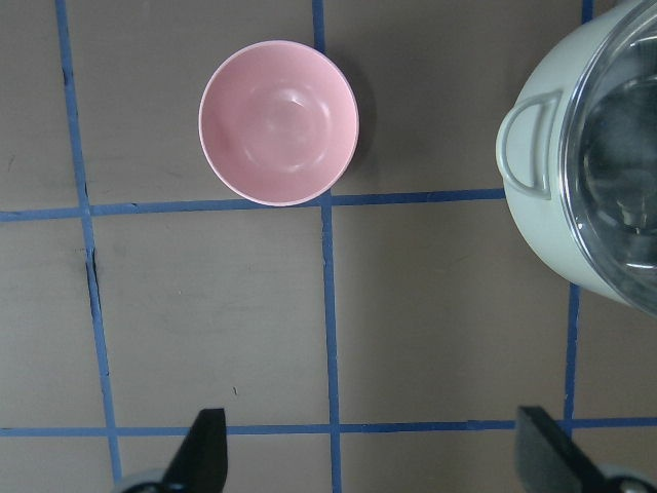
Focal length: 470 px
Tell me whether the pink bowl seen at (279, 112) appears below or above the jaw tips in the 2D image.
above

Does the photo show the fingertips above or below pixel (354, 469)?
above

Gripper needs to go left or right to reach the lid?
right

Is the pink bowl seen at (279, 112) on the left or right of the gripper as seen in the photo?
left

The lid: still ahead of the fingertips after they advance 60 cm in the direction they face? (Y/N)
N

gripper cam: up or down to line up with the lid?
up

